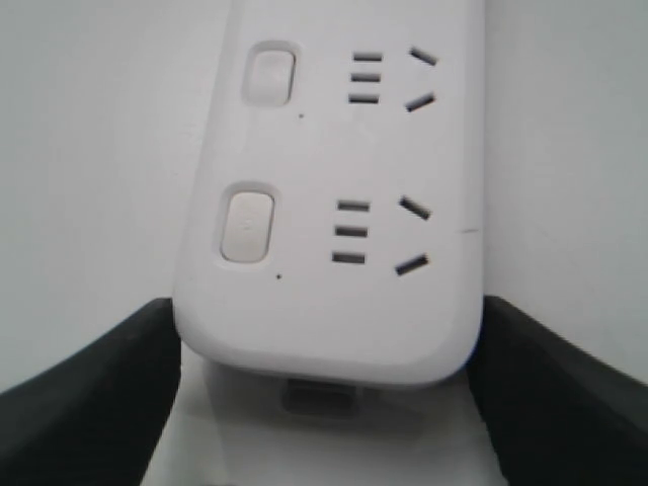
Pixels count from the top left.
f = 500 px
Query: farther from camera: the point at column 41, row 414 than the point at column 405, row 415?
A) No
B) Yes
Result: A)
Query: closer to camera: the point at column 142, row 201 or the point at column 454, row 189?
A) the point at column 454, row 189
B) the point at column 142, row 201
Result: A)
Query: What depth would a depth sensor at the camera report for the point at column 350, row 172?
A) 12.0 cm
B) 5.4 cm
C) 8.0 cm
Result: A)
Query: I want to know how far the point at column 394, row 418 is from the camera.
A) 12.8 cm
B) 24.9 cm
Result: A)
Query: Distance of the point at column 327, row 76 from the lens?
A) 8.2 cm
B) 13.0 cm
C) 5.1 cm
Result: B)
Query: how far the point at column 327, row 76 from the point at column 454, row 189
A) 4.5 cm
B) 12.3 cm
C) 7.4 cm
Result: A)
